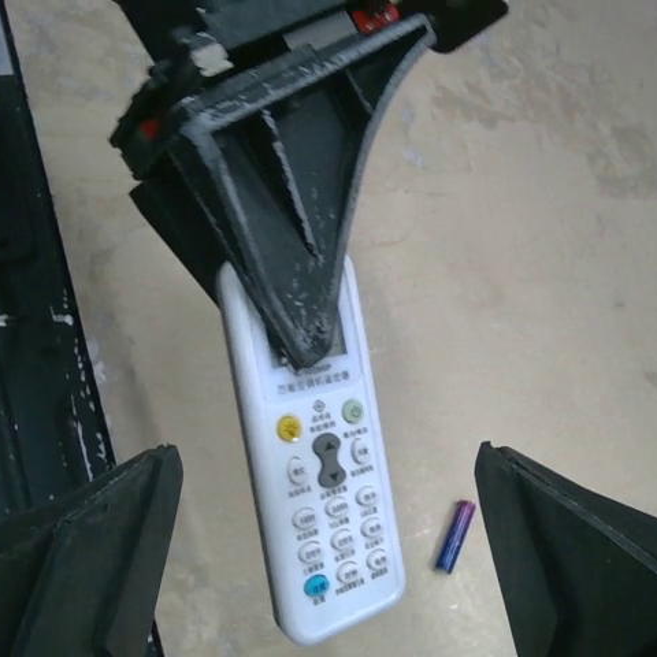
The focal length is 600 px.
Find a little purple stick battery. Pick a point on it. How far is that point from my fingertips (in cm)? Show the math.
Where the fingertips would meet: pixel (329, 442), depth ≈ 14.8 cm
Little purple stick battery: pixel (464, 509), depth ≈ 35.4 cm
Forward = object depth − fingertip depth = 35.4 − 14.8 = 20.6 cm
Right of the fingertips ≈ 7.8 cm
Down from the fingertips ≈ 7.7 cm
Total distance = √(forward² + right² + down²) = √(20.6² + 7.8² + 7.7²) = 23.3 cm
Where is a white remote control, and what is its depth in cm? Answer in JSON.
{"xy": [311, 427], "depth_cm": 19.8}
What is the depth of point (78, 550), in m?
0.086
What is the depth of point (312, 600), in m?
0.194
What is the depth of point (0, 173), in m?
0.343
